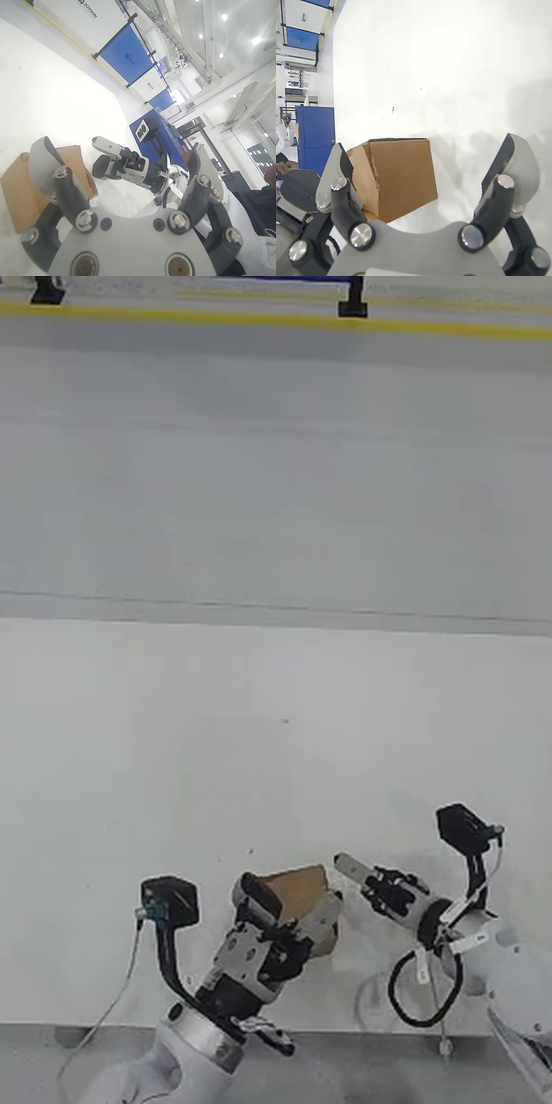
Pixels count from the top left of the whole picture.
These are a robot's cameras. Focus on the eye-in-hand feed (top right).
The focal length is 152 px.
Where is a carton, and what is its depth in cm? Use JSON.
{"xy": [400, 175], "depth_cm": 15.6}
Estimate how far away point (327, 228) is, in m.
0.07
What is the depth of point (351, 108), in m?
0.45
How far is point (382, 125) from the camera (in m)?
0.29
